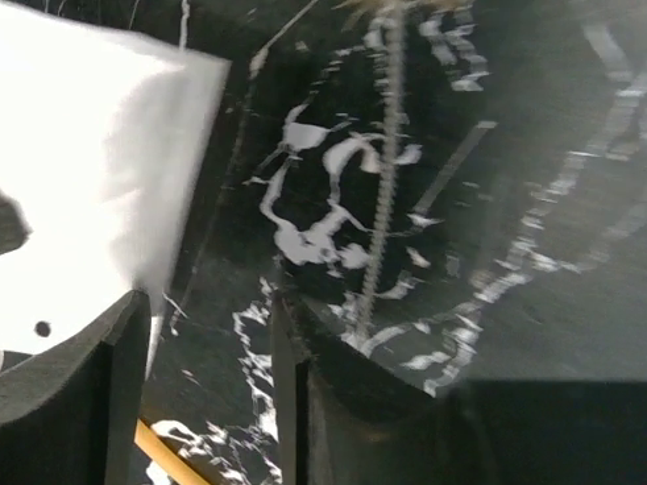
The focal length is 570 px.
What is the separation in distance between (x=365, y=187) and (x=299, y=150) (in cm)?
1.8

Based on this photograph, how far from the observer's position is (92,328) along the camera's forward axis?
105 mm

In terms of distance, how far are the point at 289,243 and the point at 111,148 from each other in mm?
52

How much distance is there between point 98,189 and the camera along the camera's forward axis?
0.414ft

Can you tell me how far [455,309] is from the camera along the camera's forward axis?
0.484 feet

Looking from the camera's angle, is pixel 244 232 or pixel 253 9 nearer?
pixel 253 9

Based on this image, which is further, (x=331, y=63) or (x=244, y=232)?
(x=244, y=232)

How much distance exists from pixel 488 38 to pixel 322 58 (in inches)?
1.29

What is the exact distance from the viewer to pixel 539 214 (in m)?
0.129

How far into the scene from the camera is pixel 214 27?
12.5 cm

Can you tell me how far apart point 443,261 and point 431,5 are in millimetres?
58

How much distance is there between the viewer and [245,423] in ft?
0.640

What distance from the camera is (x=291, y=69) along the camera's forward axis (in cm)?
12.6

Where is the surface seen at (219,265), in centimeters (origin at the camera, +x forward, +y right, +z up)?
(16.1, -3.0, -0.7)

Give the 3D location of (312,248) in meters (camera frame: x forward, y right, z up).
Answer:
(0.150, -0.003, -0.001)

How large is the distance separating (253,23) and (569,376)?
0.113 metres

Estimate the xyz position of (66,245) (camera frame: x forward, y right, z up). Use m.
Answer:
(0.137, -0.065, -0.001)

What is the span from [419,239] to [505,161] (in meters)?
0.026

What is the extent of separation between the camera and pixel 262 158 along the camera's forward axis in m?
0.140

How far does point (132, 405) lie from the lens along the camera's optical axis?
0.394ft
